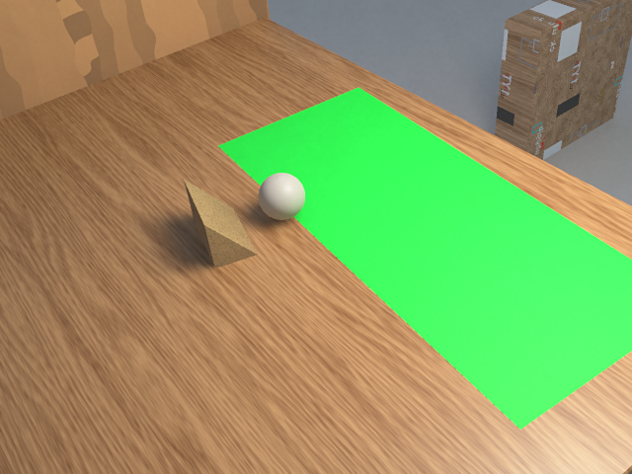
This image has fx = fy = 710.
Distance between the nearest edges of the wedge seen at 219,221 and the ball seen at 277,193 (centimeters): 3 cm
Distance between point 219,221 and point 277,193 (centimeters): 8 cm
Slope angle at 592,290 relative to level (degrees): 0°
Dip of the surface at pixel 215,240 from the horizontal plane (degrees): 90°
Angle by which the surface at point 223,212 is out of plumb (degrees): 38°
